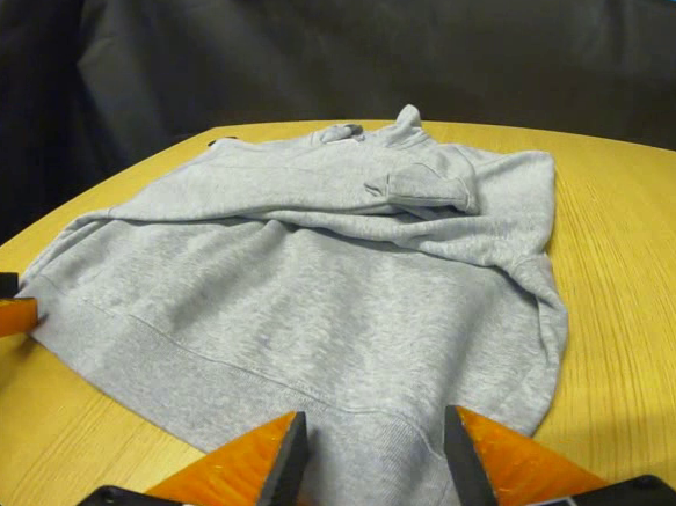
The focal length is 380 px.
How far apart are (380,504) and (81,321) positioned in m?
0.227

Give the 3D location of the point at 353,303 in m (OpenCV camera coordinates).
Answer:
(0.008, 0.033, 0.213)

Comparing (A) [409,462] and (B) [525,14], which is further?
(B) [525,14]

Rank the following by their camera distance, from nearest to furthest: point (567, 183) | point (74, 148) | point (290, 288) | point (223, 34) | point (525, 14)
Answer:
point (290, 288) < point (567, 183) < point (525, 14) < point (223, 34) < point (74, 148)

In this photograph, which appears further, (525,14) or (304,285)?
(525,14)

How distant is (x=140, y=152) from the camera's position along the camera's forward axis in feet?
2.987

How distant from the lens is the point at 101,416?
0.160 meters

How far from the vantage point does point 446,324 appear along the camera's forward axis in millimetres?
183

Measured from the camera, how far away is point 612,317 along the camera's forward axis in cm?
17.5

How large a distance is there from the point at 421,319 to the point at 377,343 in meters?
0.028

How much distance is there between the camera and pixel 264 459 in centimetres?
10.3

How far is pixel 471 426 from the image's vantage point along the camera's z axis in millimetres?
114

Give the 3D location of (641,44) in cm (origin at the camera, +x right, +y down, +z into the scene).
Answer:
(50.2, -41.6, 37.2)

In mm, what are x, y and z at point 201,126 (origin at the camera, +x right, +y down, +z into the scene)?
(-339, -347, 820)

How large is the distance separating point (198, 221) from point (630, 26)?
0.729 m

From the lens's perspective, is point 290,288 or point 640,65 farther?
point 640,65

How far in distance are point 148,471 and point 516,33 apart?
2.411ft

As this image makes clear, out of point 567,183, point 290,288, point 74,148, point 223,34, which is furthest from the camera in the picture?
point 74,148

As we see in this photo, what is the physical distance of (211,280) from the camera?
0.756 feet

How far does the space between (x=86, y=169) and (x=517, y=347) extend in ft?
3.706

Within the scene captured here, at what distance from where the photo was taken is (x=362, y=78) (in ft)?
2.047

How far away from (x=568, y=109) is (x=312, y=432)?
2.195ft

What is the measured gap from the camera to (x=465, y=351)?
173 millimetres
